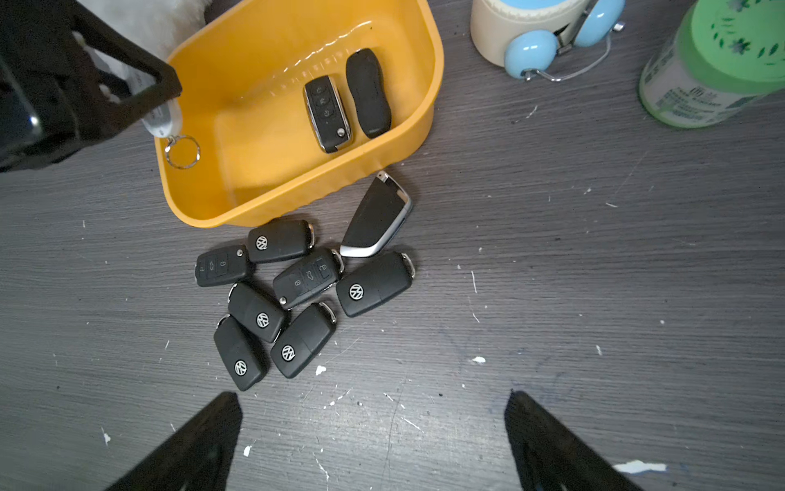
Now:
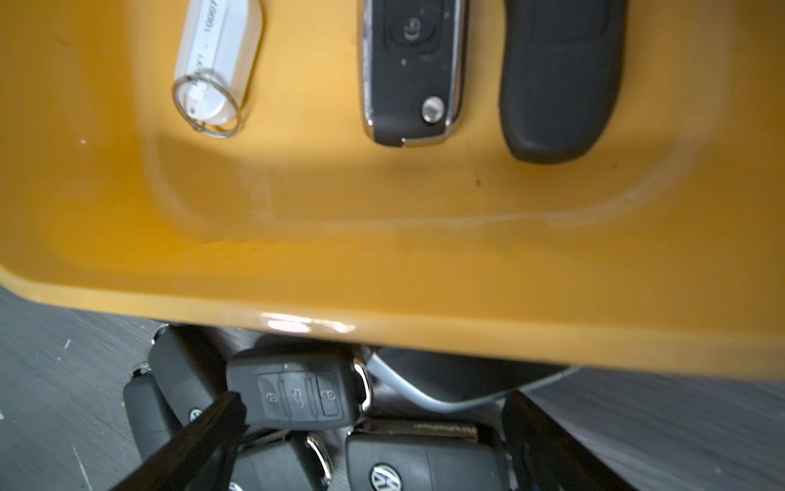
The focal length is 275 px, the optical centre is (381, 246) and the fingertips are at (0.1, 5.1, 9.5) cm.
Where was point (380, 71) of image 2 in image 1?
[320, 128]
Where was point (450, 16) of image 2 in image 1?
[337, 106]
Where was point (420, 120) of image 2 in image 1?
[338, 137]
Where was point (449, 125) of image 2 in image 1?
[347, 135]
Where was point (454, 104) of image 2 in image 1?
[348, 128]
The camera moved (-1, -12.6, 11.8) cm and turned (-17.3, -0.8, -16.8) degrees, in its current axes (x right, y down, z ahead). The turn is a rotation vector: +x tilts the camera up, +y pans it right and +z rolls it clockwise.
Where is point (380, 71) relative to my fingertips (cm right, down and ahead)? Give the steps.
Match in image 1: (320, 128)
Lens distortion: small, but non-square pixels can throw off triangulation
Depth ≈ 8.4 cm
Right of the camera ≈ 0.0 cm
Down from the camera ≈ -5.0 cm
Offset = (right, down, depth) − fingertips = (0.0, -5.0, 8.4) − (0.1, 5.1, 9.5) = (-0.1, -10.1, -1.1) cm
Between the fingers? no
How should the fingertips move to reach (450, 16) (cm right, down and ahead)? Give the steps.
Match in image 1: (337, 106)
Lens distortion: small, but non-square pixels can throw off triangulation
Depth ≈ 7.7 cm
Right of the camera ≈ 1.9 cm
Down from the camera ≈ -6.0 cm
Offset = (right, down, depth) − fingertips = (1.9, -6.0, 7.7) − (0.1, 5.1, 9.5) = (1.8, -11.1, -1.8) cm
Between the fingers? no
